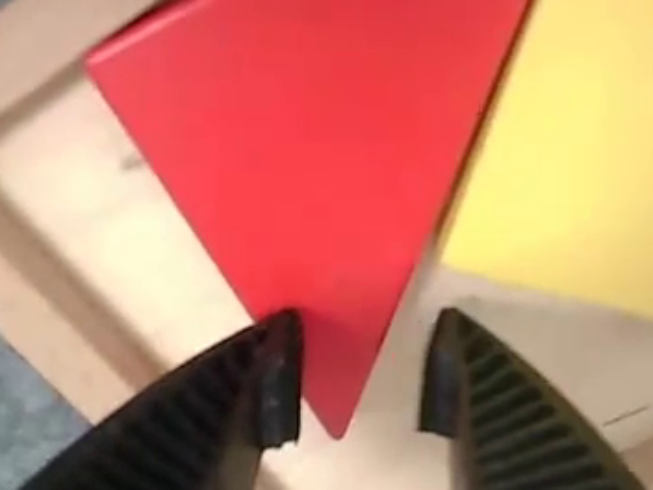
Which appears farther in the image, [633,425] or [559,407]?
[633,425]

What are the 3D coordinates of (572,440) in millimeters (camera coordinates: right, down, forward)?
(28, 22, 99)

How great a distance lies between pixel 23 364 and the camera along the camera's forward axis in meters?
0.137

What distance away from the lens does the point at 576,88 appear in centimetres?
11.0

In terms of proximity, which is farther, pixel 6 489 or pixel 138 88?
pixel 6 489

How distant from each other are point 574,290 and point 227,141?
0.054 m

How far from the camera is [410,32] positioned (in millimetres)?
108

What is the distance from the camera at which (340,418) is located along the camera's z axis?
0.458 ft

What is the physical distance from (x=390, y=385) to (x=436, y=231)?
2.9cm

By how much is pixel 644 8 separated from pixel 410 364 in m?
0.065

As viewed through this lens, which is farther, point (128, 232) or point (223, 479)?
point (128, 232)

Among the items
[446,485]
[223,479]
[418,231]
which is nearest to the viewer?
[223,479]

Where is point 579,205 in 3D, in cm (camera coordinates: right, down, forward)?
(3.5, -0.6, 11.7)

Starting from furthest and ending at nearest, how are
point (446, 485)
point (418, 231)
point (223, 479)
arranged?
point (446, 485) > point (418, 231) > point (223, 479)

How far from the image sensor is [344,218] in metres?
0.122

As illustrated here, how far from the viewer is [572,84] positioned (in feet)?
0.359

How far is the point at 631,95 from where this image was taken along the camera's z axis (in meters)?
0.110

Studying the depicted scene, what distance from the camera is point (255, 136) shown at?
0.377 feet

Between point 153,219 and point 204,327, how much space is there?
2.0cm

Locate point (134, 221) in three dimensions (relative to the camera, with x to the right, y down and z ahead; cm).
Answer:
(-2.8, -0.3, 12.5)

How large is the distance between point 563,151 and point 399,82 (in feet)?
0.079

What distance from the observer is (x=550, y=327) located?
0.441ft
